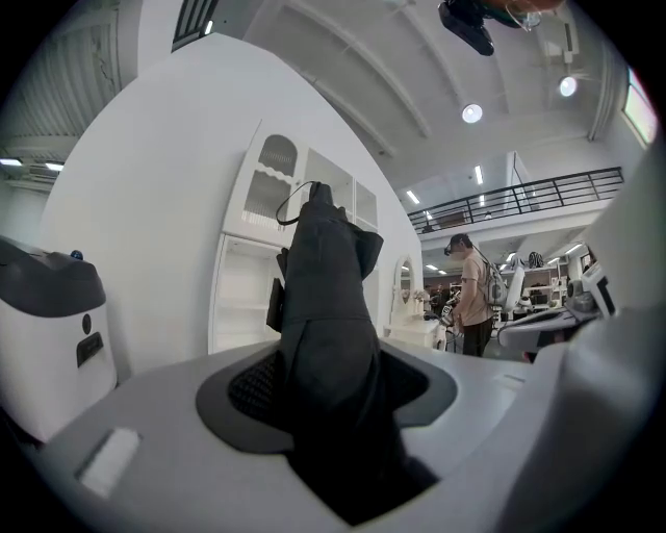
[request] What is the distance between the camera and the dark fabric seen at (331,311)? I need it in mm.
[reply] 90 millimeters
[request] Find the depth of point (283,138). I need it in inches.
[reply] 26.6 inches
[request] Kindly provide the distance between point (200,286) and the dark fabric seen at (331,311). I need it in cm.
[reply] 77.4 centimeters
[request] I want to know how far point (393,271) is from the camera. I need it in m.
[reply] 1.785 meters
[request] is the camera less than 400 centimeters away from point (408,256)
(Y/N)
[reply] Y
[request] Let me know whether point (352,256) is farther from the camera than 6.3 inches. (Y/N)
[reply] N
